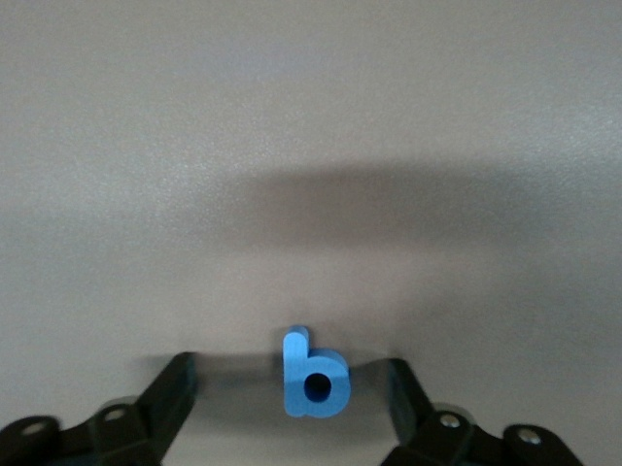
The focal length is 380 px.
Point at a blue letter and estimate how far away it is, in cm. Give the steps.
Pixel: (316, 374)
Edges: (284, 372), (348, 370)
Size in pixels = sqrt((348 - 284)**2 + (372 - 370)**2) = 64 px
Real size ~ 2.4 cm
Distance from the camera = focal length * real size / size in pixels = 380 * 2.4 / 64 = 14.2 cm
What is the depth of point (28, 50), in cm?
13.6
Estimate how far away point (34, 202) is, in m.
0.143
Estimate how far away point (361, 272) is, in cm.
14.2
